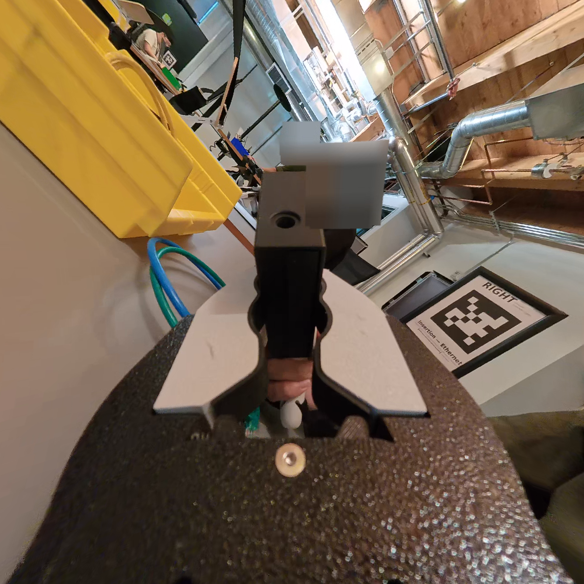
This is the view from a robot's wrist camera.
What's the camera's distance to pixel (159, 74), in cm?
Depth: 302.9 centimetres.
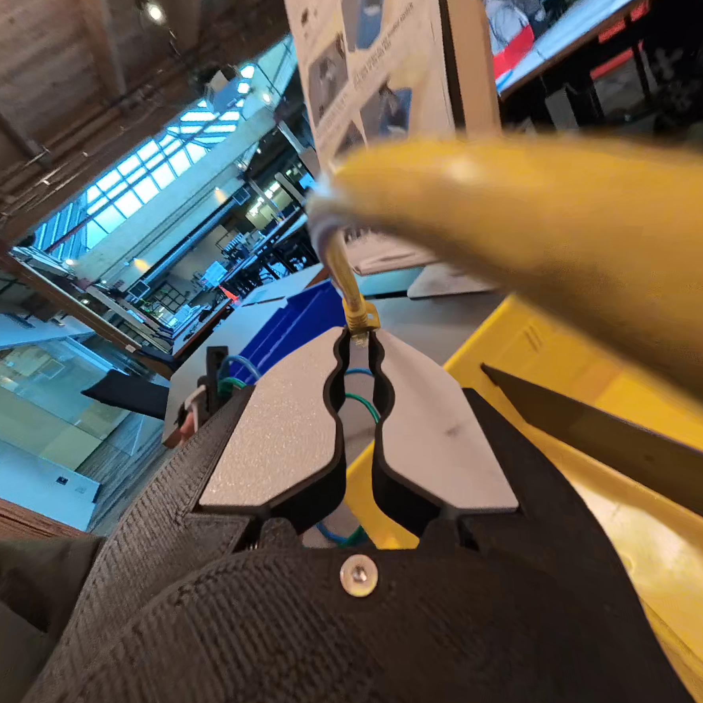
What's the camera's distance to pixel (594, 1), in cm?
Depth: 122.9 centimetres.
